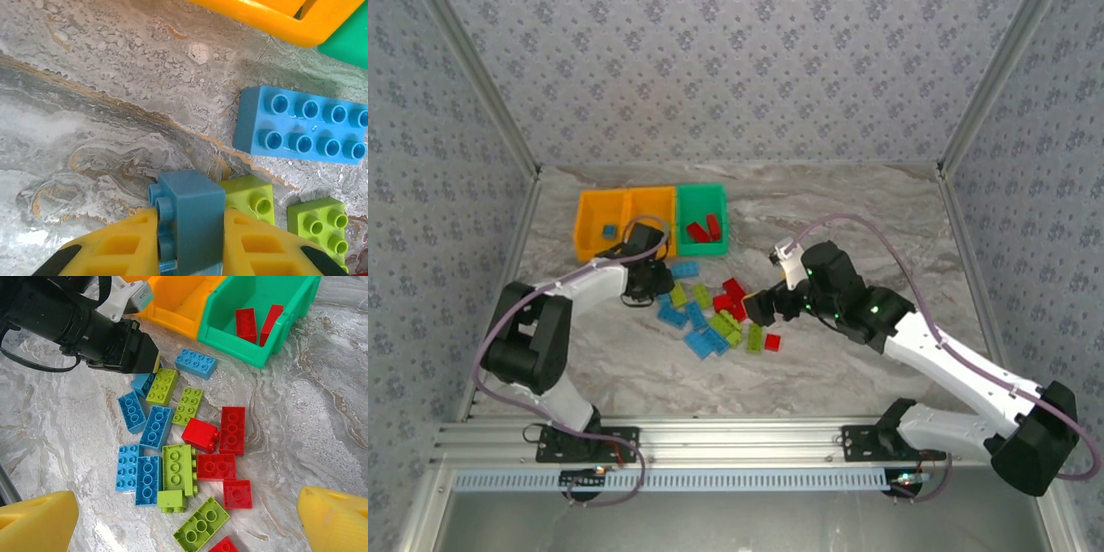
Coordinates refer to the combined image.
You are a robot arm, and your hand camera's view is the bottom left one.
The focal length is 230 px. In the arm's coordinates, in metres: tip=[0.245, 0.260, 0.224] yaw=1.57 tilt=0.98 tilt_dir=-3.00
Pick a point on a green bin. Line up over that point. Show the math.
Green bin: pixel (230, 340)
Spot straight below the gripper: (225, 526)
Gap right in the picture ≈ 0.038 m
Gap up in the picture ≈ 0.249 m
Picture right, in the arm's axes = (cos(yaw), sin(yaw)) = (cos(1.57), sin(1.57)) = (0.001, 1.000)
Picture up, in the arm's axes = (-sin(yaw), cos(yaw)) = (-1.000, 0.001)
Move = gap right * picture right + gap up * picture up = 0.038 * (0.001, 1.000) + 0.249 * (-1.000, 0.001) = (-0.249, 0.038) m
New position = tip + move = (0.245, 0.260) + (-0.249, 0.038) = (-0.004, 0.298) m
Length of the move = sqrt((-0.249)^2 + 0.038^2) = 0.252 m
Lined up to begin with (within 0.02 m)? 0.252 >= 0.02, so no
